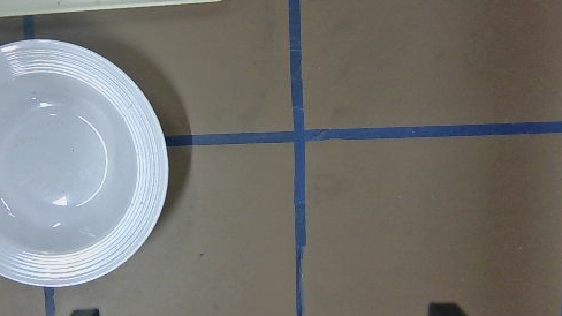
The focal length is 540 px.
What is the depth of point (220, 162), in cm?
49.7
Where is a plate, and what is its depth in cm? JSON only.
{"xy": [46, 156], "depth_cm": 50.6}
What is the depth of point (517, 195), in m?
0.476
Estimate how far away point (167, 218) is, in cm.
50.8
